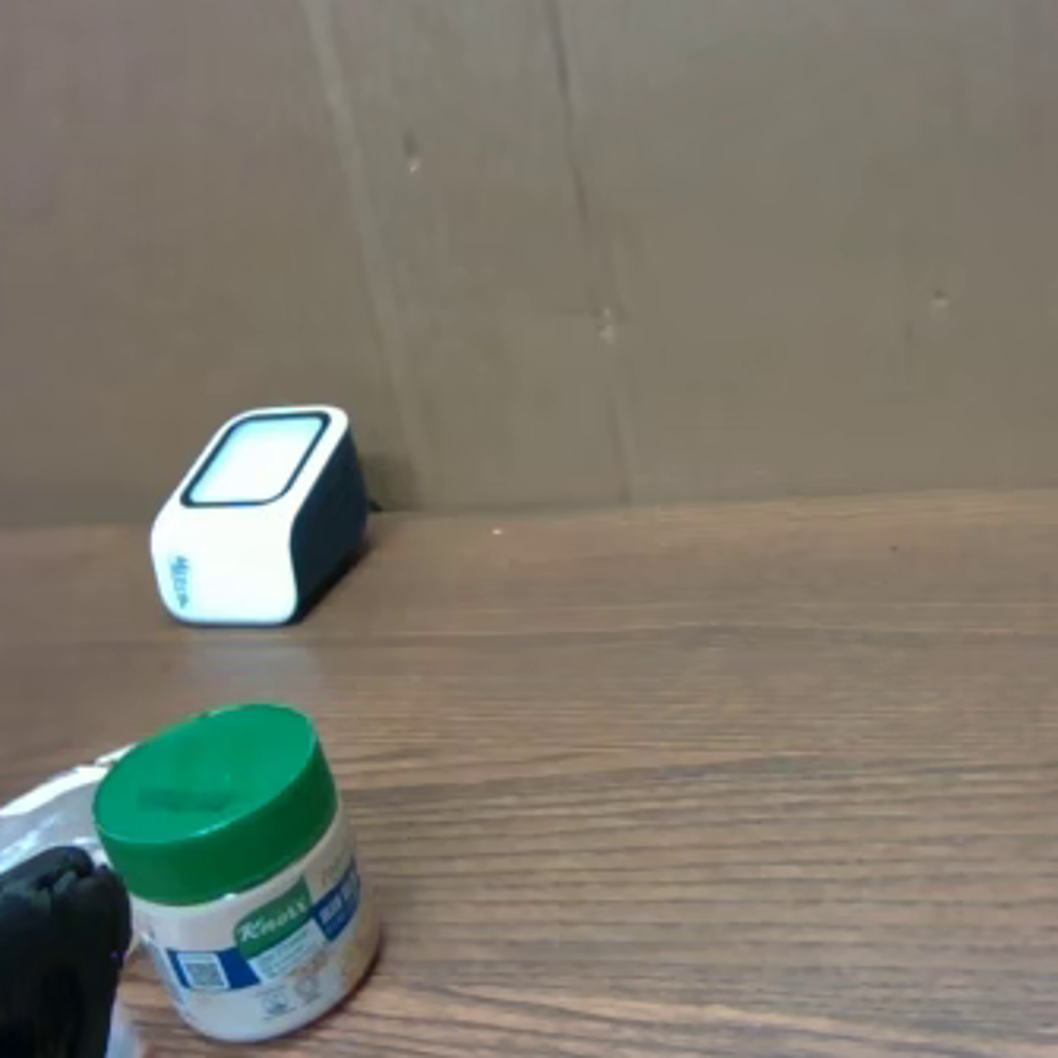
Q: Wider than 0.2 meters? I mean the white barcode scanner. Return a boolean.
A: false
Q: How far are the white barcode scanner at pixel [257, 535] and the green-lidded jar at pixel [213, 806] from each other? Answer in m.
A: 0.291 meters
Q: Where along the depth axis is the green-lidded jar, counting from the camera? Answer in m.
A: 0.290 meters
